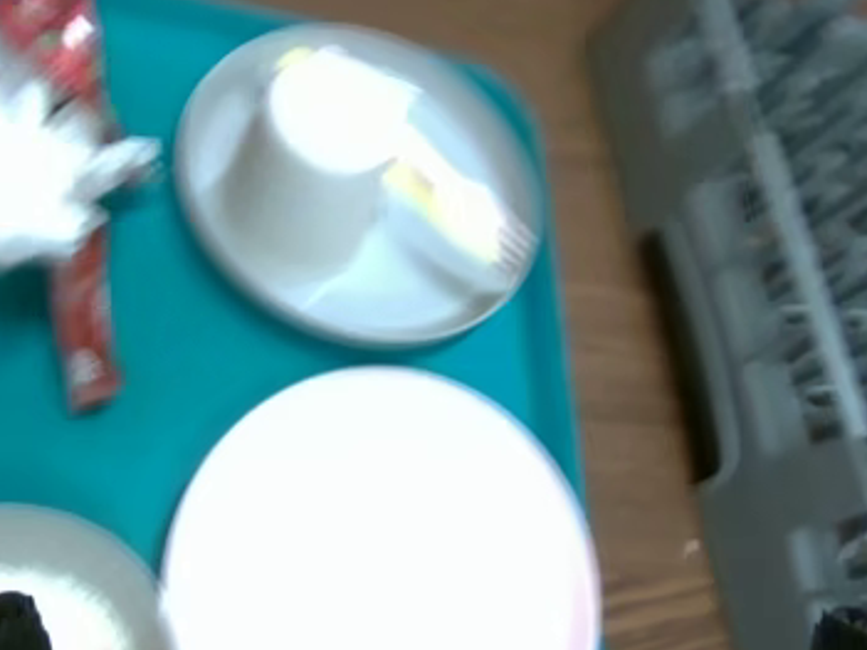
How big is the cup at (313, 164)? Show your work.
True span ≈ 9.6 cm
Opposite edges: (272, 266), (356, 60)
Span in pixels = √((356 - 272)² + (266 - 60)²) = 222 px
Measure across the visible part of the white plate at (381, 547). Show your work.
True span ≈ 18.6 cm
Opposite edges: (166, 582), (596, 582)
Span in pixels = 596 - 166 = 430 px
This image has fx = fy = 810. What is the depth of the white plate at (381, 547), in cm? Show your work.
Depth = focal length · true span / span in pixels = 810 · 18.6 / 430 = 35.0 cm
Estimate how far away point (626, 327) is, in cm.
46.1
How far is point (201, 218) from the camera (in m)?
0.365
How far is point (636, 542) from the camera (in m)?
0.407
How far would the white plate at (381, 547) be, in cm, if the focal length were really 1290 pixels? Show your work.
Depth = focal length · true span / span in pixels = 1290 · 18.6 / 430 = 55.8 cm
